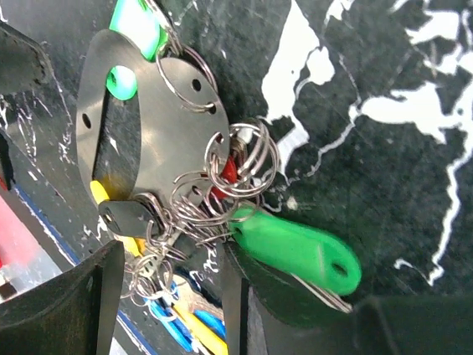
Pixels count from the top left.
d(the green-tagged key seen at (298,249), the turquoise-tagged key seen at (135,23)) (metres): 0.095
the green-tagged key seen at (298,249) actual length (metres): 0.046
